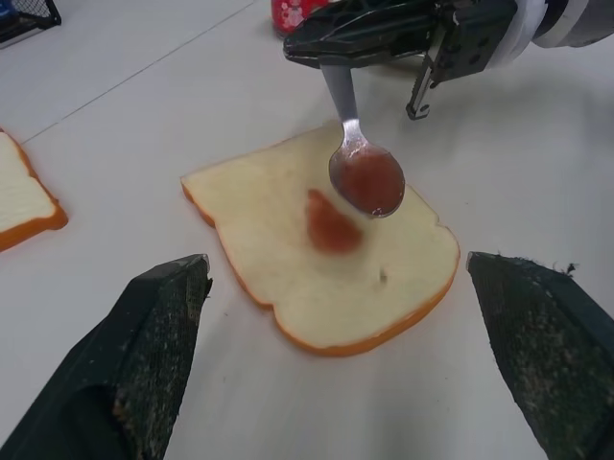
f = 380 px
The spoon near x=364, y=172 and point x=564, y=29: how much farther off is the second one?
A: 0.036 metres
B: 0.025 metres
A
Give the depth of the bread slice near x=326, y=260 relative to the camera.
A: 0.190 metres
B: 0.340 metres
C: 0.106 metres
A
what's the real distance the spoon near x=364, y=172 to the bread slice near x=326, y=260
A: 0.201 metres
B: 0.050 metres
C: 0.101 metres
B
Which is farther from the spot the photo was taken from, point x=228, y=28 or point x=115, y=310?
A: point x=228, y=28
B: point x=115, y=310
A
